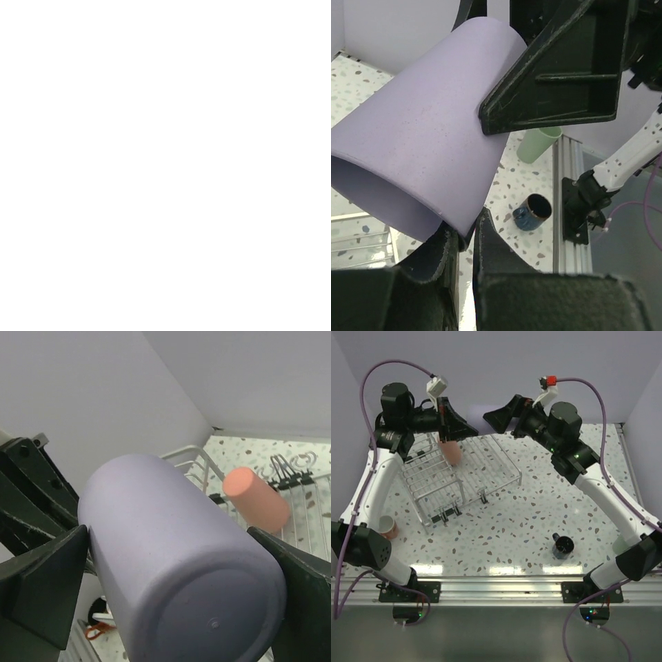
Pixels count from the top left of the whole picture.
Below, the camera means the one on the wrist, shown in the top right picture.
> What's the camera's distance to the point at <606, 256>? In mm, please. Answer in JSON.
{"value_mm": 685}
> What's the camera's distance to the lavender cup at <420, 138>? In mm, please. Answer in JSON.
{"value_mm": 105}
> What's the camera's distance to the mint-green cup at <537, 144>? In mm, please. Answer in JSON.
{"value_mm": 725}
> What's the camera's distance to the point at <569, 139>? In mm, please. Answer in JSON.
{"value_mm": 938}
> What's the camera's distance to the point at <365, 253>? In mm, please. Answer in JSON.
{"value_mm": 477}
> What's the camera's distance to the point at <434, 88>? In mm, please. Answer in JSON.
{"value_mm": 119}
